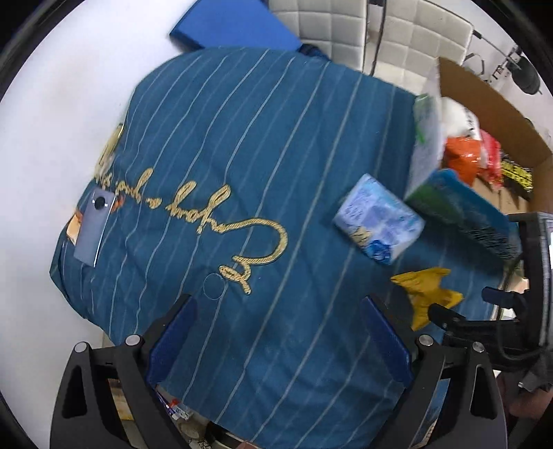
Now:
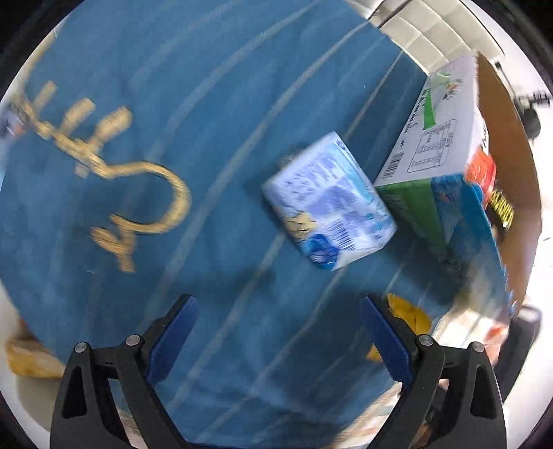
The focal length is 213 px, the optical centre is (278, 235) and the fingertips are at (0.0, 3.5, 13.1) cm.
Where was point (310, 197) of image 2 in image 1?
[362, 216]
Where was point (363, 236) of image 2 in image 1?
[402, 233]
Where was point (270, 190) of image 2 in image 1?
[337, 219]
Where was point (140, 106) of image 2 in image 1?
[237, 182]
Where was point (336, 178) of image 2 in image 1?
[374, 200]
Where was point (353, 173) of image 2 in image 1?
[384, 195]
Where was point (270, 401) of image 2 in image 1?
[363, 389]
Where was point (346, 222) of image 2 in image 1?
[388, 226]
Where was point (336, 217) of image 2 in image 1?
[382, 225]
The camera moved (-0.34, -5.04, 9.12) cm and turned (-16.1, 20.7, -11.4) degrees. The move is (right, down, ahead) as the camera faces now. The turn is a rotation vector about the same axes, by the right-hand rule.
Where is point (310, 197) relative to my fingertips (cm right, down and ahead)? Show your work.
In image 1: (362, 216)
Lens distortion: small
Corrected for the turn = (362, 216) rotated by (16.1, -20.7, 11.4) degrees = (291, 166)
Shift in y = 166 − 197 = -31 px
Pixels from centre = 166 − 235 = -69 px
Depth = (focal length × move down − pixels from centre × move ahead) / shift = (213 × (-5.04) − (-69) × 9.12) / (-31) = (-1073.52 − (-629.28)) / (-31) = -444.24 / (-31) = 14.3 cm
Right of the camera = (x − centre x) × depth / focal length = (310 − 278) × 14.3 / 213 = 2.1 cm
Down from the camera = (y − centre y) × depth / focal length = (197 − 235) × 14.3 / 213 = -2.6 cm
Offset = (right, down, depth) − fingertips = (2.1, -2.6, 14.3) − (0.0, 3.5, 13.1) = (2.1, -6.1, 1.2) cm
Between the fingers? no
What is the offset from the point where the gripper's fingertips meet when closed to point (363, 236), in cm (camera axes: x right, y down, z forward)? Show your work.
In image 1: (402, 233)
Lens distortion: too large to triangulate
Depth ≈ 16.2 cm
Right of the camera ≈ 6.9 cm
Down from the camera ≈ 0.1 cm
Offset = (right, down, depth) − fingertips = (6.9, 0.1, 16.2) − (0.0, 3.5, 13.1) = (6.9, -3.4, 3.1) cm
Between the fingers? no
